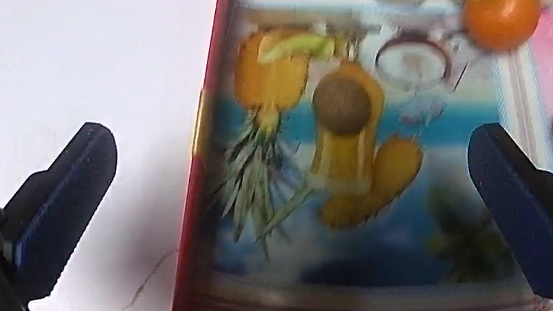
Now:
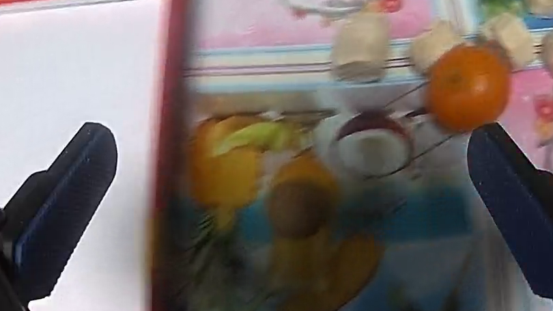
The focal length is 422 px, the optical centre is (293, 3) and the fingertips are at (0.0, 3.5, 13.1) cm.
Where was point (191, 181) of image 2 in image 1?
[237, 85]
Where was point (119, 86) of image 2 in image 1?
out of view
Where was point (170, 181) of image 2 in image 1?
[216, 85]
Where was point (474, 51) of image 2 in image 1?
out of view
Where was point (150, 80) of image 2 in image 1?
out of view
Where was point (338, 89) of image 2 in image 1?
[381, 11]
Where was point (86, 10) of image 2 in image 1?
out of view
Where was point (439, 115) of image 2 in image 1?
[475, 33]
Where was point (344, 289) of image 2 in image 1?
[385, 190]
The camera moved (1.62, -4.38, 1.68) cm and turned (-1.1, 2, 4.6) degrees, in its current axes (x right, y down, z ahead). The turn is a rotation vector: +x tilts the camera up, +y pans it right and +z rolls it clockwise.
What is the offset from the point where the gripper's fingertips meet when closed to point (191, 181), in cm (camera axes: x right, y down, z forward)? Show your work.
In image 1: (237, 85)
Lens distortion: too large to triangulate
Depth by eye: about 17.2 cm
Right of the camera: about -4.5 cm
Down from the camera: about 7.9 cm
Offset = (right, down, depth) - fingertips = (-4.5, 7.9, 17.2) - (0.0, 3.5, 13.1) = (-4.5, 4.4, 4.1) cm
Between the fingers? no
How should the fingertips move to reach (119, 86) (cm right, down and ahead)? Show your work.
In image 1: out of view, so can't triangulate
Depth by eye: about 20.4 cm
Right of the camera: about -9.0 cm
Down from the camera: about 4.3 cm
Offset = (right, down, depth) - fingertips = (-9.0, 4.3, 20.4) - (0.0, 3.5, 13.1) = (-9.0, 0.8, 7.3) cm
Between the fingers? no
